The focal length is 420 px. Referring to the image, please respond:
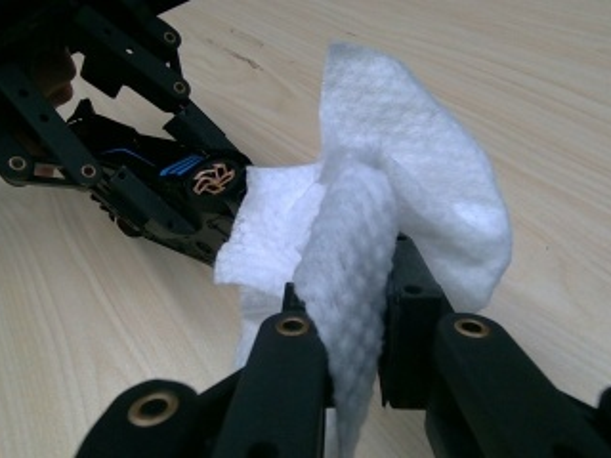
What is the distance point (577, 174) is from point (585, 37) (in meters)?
0.143

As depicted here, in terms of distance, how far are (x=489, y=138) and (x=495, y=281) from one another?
157mm

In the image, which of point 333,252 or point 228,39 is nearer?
point 333,252

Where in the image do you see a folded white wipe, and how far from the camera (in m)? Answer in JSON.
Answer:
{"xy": [390, 208], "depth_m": 0.088}

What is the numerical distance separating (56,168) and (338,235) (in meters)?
0.132

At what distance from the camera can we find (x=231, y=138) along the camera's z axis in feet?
0.931

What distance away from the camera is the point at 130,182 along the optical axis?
0.545ft

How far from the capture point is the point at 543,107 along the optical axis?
24.3 centimetres

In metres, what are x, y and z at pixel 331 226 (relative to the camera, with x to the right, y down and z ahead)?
(0.005, -0.001, 0.084)

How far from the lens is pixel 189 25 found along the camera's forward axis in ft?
1.399

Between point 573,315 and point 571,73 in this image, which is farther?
point 571,73

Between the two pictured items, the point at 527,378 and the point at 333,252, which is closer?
the point at 527,378

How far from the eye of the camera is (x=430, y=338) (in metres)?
0.074

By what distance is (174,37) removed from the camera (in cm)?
18.4

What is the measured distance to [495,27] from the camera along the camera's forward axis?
1.025 feet

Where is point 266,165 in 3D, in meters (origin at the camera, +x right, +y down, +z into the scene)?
(-0.024, -0.040, 0.258)

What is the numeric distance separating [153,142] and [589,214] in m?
0.204

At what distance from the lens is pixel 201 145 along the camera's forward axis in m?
0.185
